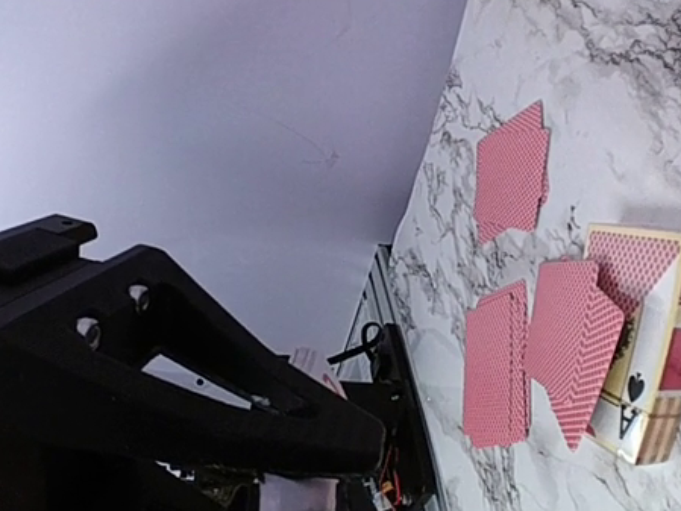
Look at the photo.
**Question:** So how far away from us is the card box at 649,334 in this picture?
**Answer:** Maybe 7.0 inches.

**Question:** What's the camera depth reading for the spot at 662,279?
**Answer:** Maybe 6.9 inches.

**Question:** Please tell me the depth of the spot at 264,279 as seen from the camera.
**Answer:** Roughly 25.4 inches from the viewpoint.

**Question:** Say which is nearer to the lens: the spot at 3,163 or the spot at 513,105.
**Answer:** The spot at 513,105 is nearer the lens.

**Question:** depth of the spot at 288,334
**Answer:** I'd estimate 27.8 inches.

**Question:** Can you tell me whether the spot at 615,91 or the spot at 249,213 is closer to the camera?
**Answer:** The spot at 615,91 is closer to the camera.

